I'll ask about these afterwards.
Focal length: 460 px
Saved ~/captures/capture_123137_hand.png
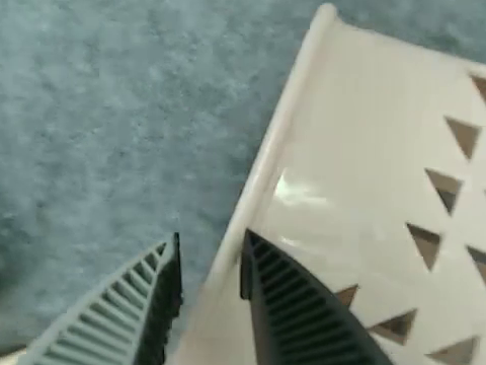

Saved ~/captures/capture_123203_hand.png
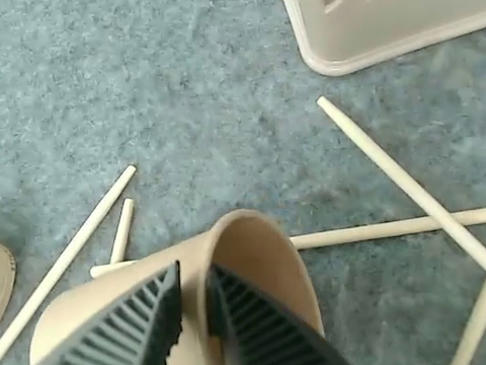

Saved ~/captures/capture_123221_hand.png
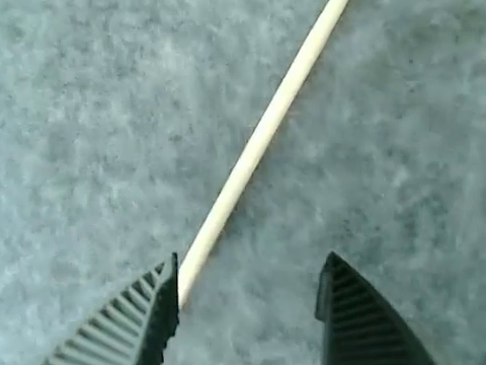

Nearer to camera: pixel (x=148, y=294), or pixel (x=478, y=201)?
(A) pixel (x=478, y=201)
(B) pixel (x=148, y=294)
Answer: (B) pixel (x=148, y=294)
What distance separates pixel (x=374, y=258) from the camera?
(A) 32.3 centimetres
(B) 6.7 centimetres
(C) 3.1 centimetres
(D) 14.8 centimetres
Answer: (D) 14.8 centimetres
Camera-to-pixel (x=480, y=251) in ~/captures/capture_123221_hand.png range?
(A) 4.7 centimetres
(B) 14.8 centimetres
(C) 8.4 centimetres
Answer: (B) 14.8 centimetres
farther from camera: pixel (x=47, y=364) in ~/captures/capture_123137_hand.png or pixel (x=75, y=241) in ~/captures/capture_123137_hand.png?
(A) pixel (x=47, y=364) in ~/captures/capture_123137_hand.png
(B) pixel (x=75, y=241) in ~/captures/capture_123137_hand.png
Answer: (B) pixel (x=75, y=241) in ~/captures/capture_123137_hand.png
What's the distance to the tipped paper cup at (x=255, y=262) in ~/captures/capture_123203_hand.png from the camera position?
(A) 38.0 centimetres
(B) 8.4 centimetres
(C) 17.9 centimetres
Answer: (C) 17.9 centimetres
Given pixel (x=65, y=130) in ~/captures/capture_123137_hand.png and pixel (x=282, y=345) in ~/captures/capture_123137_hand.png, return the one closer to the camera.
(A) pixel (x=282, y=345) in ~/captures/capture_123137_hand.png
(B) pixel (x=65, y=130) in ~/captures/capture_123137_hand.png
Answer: (A) pixel (x=282, y=345) in ~/captures/capture_123137_hand.png
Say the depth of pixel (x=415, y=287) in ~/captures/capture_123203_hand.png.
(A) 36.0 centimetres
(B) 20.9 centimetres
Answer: (B) 20.9 centimetres
